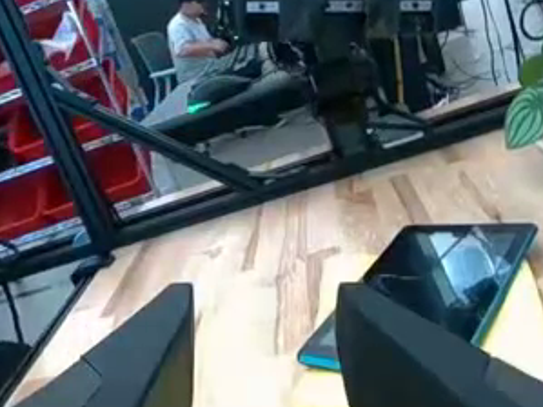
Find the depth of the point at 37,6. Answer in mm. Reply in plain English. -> The distance from the camera to the point at 37,6 is 2905mm.
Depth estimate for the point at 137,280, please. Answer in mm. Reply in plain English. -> As far as I can tell, the point at 137,280 is 680mm from the camera.
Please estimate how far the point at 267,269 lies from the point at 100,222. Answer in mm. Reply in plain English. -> As the crow flies, the point at 267,269 to the point at 100,222 is 325mm.
